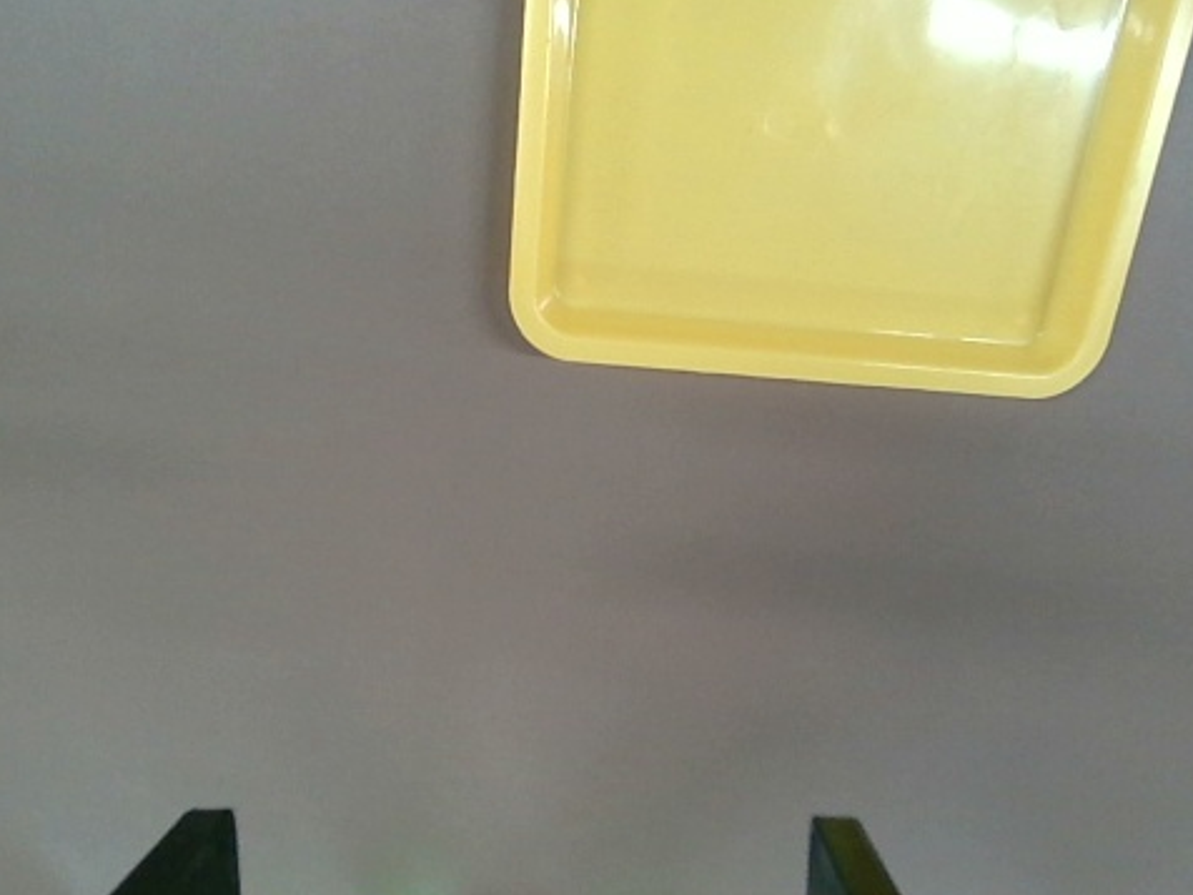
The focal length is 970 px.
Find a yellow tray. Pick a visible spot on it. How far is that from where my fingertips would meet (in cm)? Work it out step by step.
Where the fingertips would meet: pixel (534, 835), depth ≈ 16.4 cm
Yellow tray: pixel (845, 116), depth ≈ 51.7 cm
Ahead = object depth − fingertip depth = 51.7 − 16.4 = 35.3 cm
Right of the fingertips ≈ 14.3 cm
Down from the fingertips ≈ -25.6 cm
Distance = √(ahead² + right² + down²) = √(35.3² + 14.3² + (-25.6)²) = 45.9 cm
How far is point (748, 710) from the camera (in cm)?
64.5
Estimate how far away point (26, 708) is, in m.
0.63
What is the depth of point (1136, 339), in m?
0.56
